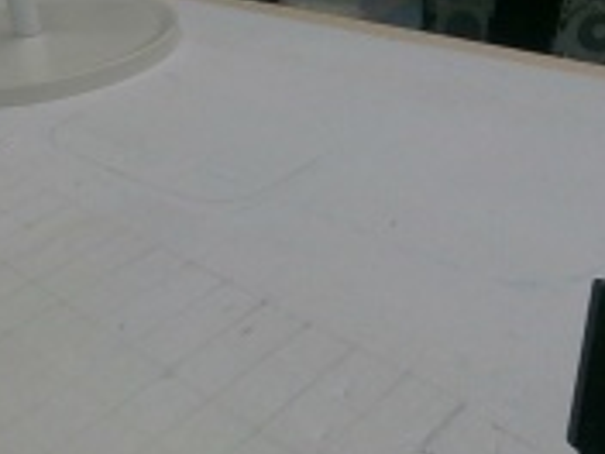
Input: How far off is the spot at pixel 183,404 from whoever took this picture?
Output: 21.5 centimetres
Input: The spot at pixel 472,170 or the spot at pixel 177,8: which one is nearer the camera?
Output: the spot at pixel 472,170
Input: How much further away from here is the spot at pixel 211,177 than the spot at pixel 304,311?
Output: 8.7 centimetres
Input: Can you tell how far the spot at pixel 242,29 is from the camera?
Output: 53.0 centimetres
